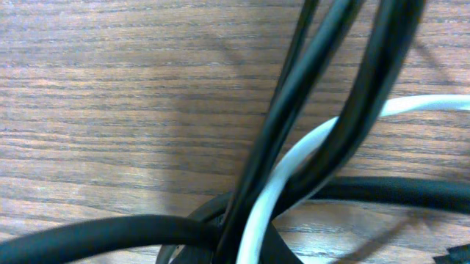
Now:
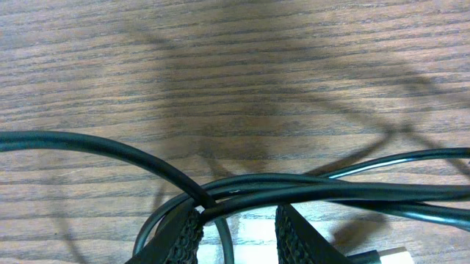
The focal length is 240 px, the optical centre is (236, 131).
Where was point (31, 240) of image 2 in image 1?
out of view
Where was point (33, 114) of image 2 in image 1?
[146, 146]
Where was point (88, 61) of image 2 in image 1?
[225, 92]
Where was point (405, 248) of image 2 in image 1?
out of view
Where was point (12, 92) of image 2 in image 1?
[127, 116]
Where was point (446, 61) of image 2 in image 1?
out of view
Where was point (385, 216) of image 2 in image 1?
out of view
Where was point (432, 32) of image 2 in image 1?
out of view
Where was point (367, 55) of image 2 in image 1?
out of view
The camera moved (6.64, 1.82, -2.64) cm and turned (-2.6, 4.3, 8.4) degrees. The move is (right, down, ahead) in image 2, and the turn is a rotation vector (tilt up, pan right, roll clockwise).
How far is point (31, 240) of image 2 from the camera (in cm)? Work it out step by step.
In image 1: out of view, so can't triangulate
Estimated depth ≈ 13.6 cm
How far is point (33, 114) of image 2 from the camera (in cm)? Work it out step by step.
In image 1: (146, 146)
Lens distortion: small
Without the rotation = (146, 146) rotated by (2.6, -4.3, -8.4) degrees = (128, 150)
Parallax in x = 128 - 33 = 95 px
Pixels from centre = 128 - 236 = -108 px
Depth = (focal length × move right - pixels from centre × move ahead) / parallax = (240 × 6.64 - (-108) × (-2.64)) / 95 = (1593.6 - 285.12) / 95 = 1308.48 / 95 = 13.8 cm
